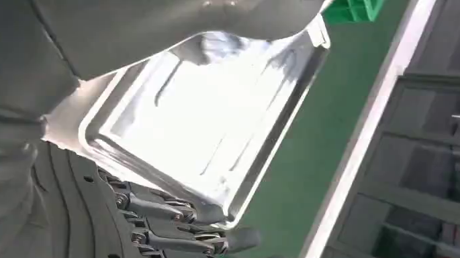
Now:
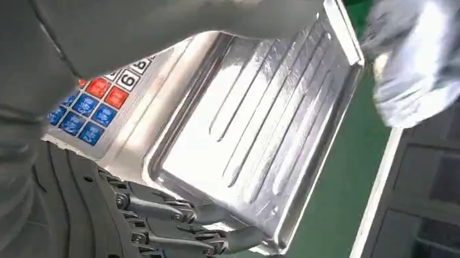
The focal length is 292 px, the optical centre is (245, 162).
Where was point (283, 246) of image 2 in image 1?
[232, 219]
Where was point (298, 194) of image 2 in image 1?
[252, 169]
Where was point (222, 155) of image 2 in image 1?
[170, 126]
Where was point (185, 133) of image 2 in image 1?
[128, 100]
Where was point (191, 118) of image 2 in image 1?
[135, 86]
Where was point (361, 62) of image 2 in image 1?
[326, 45]
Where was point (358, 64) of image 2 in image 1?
[322, 47]
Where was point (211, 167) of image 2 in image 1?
[156, 136]
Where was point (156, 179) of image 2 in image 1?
[93, 144]
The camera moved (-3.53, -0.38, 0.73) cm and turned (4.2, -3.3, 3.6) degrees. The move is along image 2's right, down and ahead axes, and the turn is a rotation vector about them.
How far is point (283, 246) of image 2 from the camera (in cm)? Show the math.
Same point in image 1: (232, 219)
Lens distortion: small
Corrected for the turn = (232, 219) rotated by (-4.2, 3.3, -3.6) degrees = (253, 242)
Parallax in x = 253 − 283 = -30 px
Pixels from centre = 253 − 245 = 8 px
Depth = (focal length × move right − pixels from centre × move ahead) ÷ parallax = (292 × (-3.53) − 8 × 0.73) ÷ (-30) = (-1030.76 − 5.84) ÷ (-30) = -1036.6 ÷ (-30) = 34.6 cm
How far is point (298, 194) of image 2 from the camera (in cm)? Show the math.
Same point in image 1: (252, 169)
Lens distortion: small
Corrected for the turn = (252, 169) rotated by (-4.2, 3.3, -3.6) degrees = (270, 190)
Parallax in x = 270 − 298 = -28 px
Pixels from centre = 270 − 245 = 25 px
Depth = (focal length × move right − pixels from centre × move ahead) ÷ parallax = (292 × (-3.53) − 25 × 0.73) ÷ (-28) = (-1030.76 − 18.25) ÷ (-28) = -1049.01 ÷ (-28) = 37.5 cm
